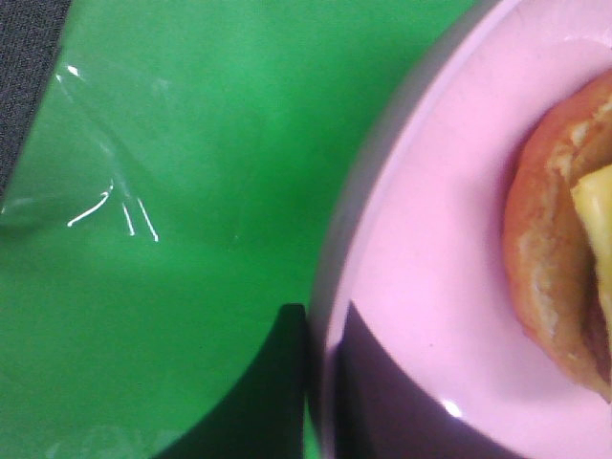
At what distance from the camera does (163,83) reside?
0.179 metres

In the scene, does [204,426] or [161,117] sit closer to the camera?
[204,426]

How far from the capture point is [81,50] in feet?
0.542

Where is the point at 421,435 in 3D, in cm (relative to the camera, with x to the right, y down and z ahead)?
(1.6, 3.0, 6.5)

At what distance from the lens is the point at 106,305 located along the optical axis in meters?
0.190

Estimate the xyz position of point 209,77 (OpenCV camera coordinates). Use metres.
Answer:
(-0.037, -0.052, 0.186)

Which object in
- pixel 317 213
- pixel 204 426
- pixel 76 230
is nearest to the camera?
pixel 204 426

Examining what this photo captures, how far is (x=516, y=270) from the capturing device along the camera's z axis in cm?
13.5

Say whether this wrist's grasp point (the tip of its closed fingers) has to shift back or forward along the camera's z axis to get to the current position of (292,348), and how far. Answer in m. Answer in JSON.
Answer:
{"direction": "back", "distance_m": 0.023}

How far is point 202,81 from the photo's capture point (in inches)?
7.28

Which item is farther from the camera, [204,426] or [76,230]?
[76,230]

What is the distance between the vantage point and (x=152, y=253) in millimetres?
194

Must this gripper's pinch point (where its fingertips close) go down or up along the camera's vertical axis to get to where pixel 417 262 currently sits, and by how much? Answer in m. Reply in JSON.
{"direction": "up", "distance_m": 0.026}

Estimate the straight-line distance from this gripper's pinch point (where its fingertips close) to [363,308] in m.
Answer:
0.018

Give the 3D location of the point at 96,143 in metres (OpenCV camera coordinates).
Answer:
(-0.075, -0.024, 0.173)

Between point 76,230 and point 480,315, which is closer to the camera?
point 480,315

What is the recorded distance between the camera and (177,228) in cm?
19.6

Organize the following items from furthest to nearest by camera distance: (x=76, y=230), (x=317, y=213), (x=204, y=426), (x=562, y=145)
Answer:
(x=317, y=213)
(x=76, y=230)
(x=562, y=145)
(x=204, y=426)

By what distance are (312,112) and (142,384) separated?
139 mm

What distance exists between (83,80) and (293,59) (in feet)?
0.263

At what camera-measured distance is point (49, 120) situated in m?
0.165

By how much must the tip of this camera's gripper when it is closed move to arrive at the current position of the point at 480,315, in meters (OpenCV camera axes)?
(0.046, -0.009, 0.024)

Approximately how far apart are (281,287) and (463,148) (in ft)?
0.417

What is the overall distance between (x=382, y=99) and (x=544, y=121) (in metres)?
0.100

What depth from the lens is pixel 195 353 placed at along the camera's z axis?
0.216 m

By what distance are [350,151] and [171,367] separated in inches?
4.97
